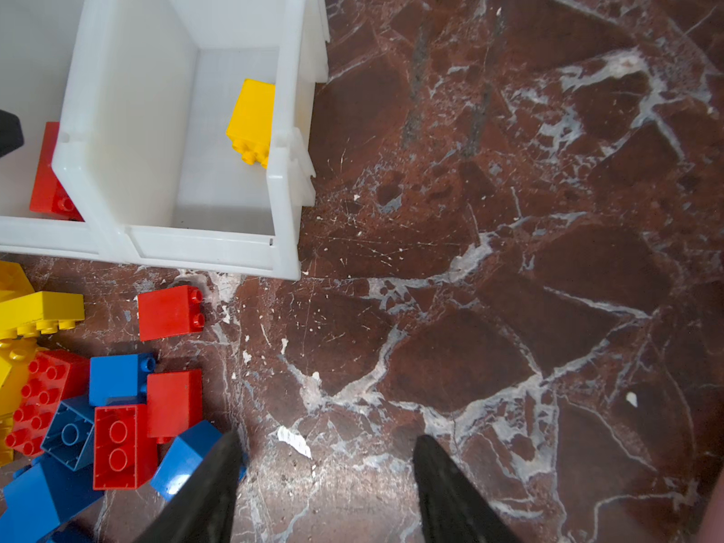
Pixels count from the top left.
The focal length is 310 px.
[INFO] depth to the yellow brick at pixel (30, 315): 213 mm
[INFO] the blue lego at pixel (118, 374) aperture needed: 42 mm
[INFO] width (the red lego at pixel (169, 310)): 43 mm
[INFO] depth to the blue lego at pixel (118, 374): 215 mm
